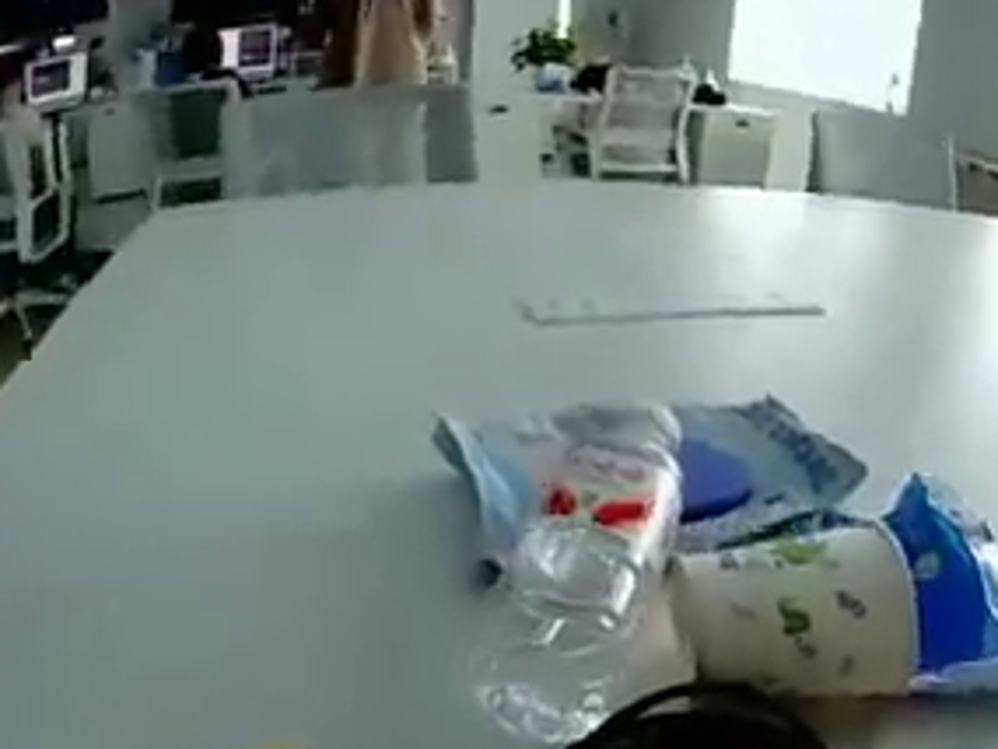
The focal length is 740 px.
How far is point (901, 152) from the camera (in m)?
1.623
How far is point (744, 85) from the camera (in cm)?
418.5
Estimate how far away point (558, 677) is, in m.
0.280
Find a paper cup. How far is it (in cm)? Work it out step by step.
Pixel: (796, 614)
Edge pixels: (794, 537), (794, 694)
Apparent size = 694 - 537 = 157 px
Real size ≈ 5.8 cm
Distance from the camera = focal length · real size / apparent size = 740 · 5.8 / 157 = 27.3 cm
